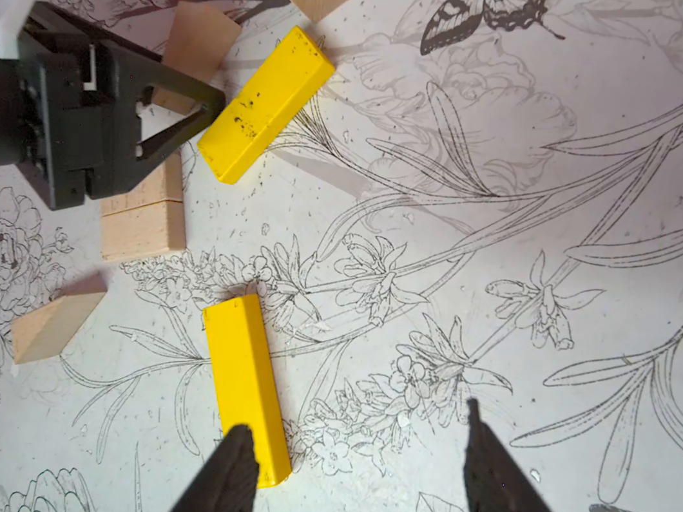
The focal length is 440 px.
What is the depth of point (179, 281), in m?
0.278
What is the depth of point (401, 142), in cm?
22.7
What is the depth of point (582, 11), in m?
0.197
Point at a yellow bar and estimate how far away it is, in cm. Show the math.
Position in the image: (245, 383)
Opposite edges: (216, 399), (275, 387)
Size in pixels = √((275 − 216)² + (399 − 387)²) = 60 px
Actual size ≈ 3.3 cm
Distance = focal length × actual size ÷ size in pixels = 440 × 3.3 ÷ 60 = 24.2 cm
